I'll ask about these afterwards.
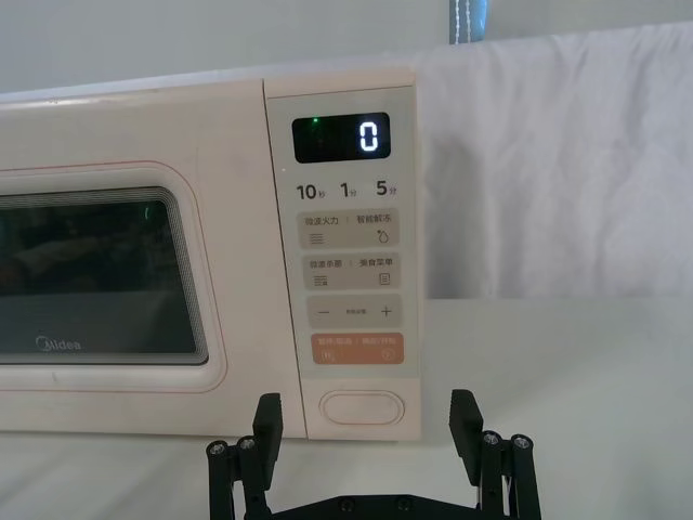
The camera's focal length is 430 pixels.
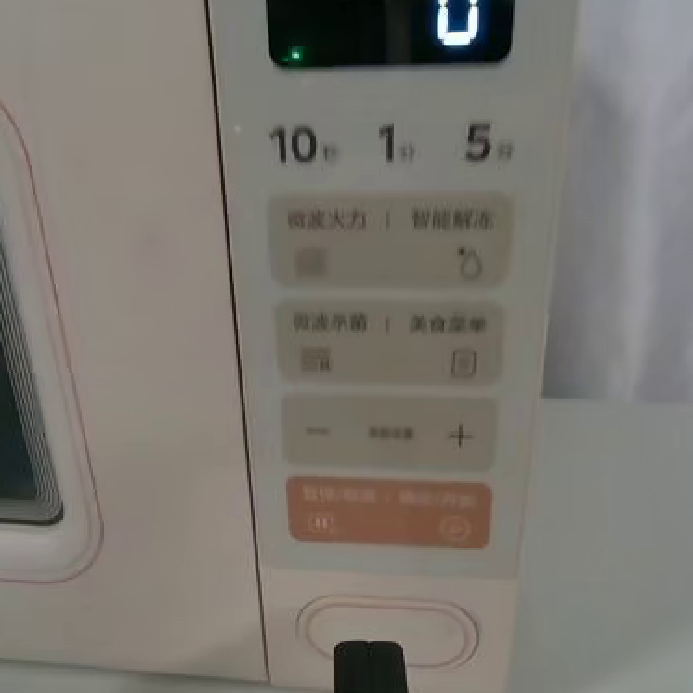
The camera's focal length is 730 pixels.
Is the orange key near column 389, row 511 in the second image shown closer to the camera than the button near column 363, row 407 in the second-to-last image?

yes

